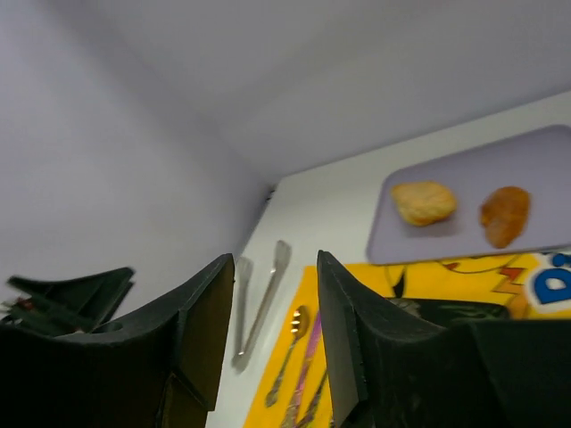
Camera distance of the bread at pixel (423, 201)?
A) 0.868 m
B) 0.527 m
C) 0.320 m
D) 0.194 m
B)
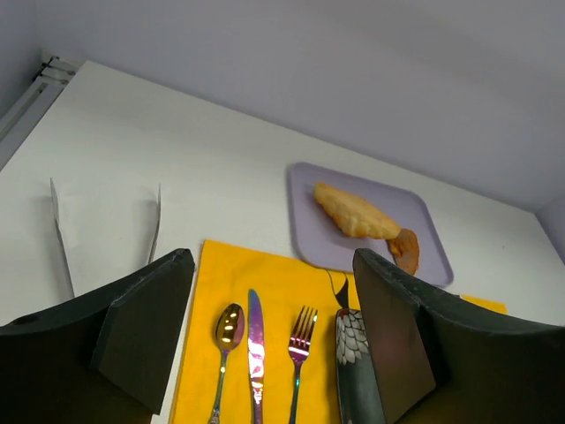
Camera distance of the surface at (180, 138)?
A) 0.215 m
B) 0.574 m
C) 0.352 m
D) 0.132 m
B)
